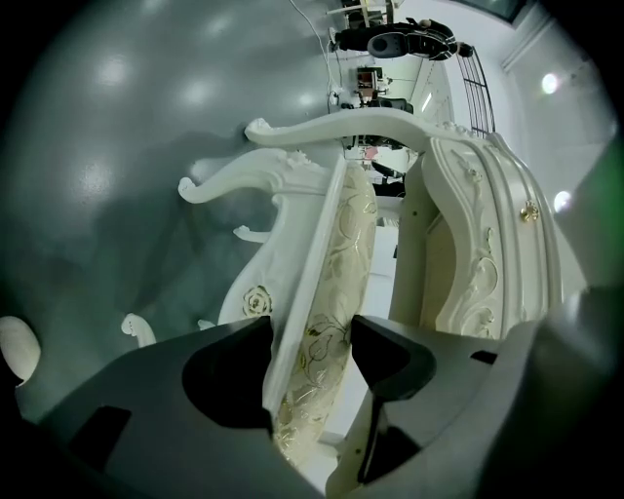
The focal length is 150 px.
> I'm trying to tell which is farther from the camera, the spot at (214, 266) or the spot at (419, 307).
the spot at (214, 266)
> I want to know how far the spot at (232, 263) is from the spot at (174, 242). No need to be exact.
21 centimeters
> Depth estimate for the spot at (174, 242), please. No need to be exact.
30 centimeters
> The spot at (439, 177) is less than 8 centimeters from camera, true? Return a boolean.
false
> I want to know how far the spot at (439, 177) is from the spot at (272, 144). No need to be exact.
47 centimeters
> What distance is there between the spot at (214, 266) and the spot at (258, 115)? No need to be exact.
59 centimeters
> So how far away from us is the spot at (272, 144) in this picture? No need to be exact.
42 centimeters
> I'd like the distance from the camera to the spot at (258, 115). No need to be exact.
45 centimeters
